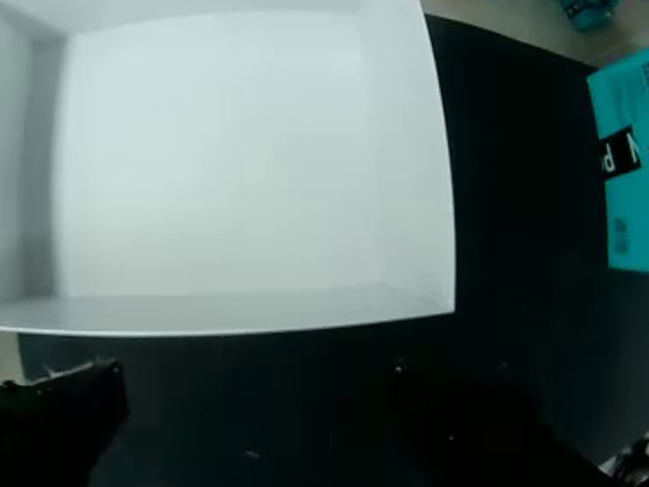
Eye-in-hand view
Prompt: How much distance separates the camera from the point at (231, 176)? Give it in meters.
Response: Estimated at 0.331 m.

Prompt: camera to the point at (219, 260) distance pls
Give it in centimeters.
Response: 33.1 cm from the camera.

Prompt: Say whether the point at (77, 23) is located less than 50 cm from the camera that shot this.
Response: Yes

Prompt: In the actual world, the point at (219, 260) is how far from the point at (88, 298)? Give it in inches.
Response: Somewhere around 5.4 in.

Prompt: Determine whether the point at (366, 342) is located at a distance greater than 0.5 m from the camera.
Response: No

